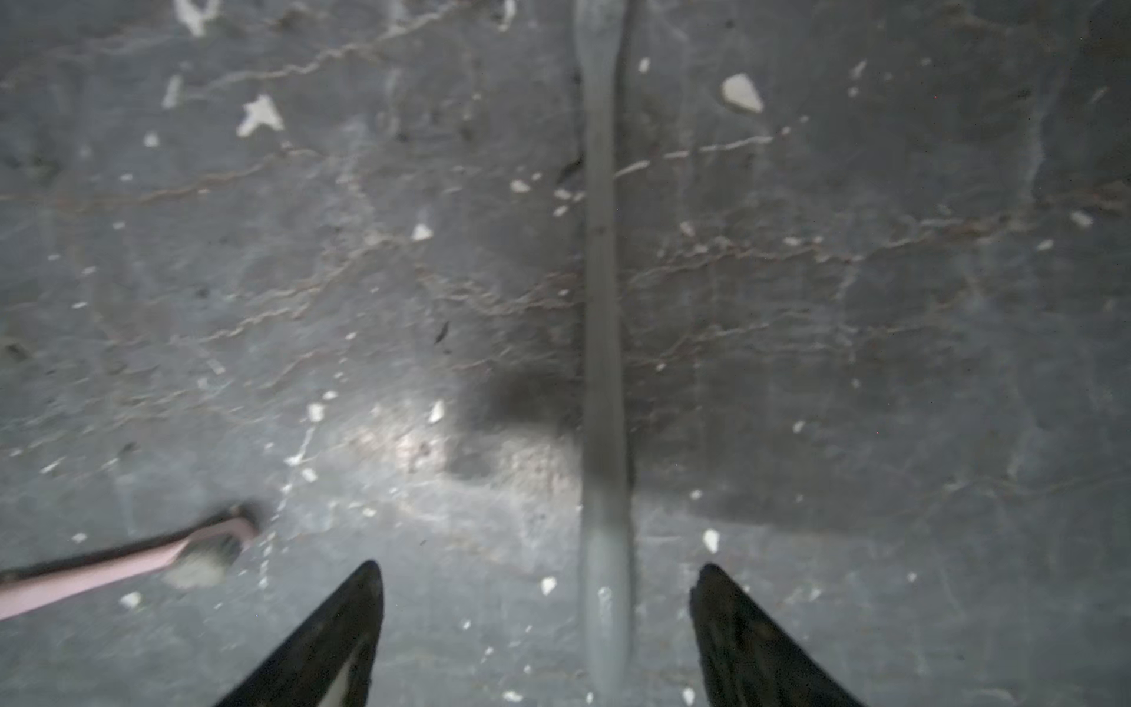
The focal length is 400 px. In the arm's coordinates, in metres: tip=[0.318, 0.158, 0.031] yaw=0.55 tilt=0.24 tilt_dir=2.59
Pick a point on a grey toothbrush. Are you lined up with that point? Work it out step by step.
Grey toothbrush: pixel (602, 511)
Where the gripper would land: (555, 519)
Gap right in the picture ≈ 0.013 m
Gap up in the picture ≈ 0.004 m
Picture right, in the arm's axes = (cos(yaw), sin(yaw)) = (cos(0.55), sin(0.55)) = (0.853, 0.523)
Picture up, in the arm's axes = (-sin(yaw), cos(yaw)) = (-0.523, 0.853)
Move = gap right · picture right + gap up · picture up = 0.013 · (0.853, 0.523) + 0.004 · (-0.523, 0.853) = (0.009, 0.010) m
Target = tip + move = (0.318, 0.158) + (0.009, 0.010) = (0.327, 0.168) m
Distance to move = √(0.009² + 0.010²) = 0.013 m
Lined up (within 0.02 m)? 0.013 < 0.02, so yes
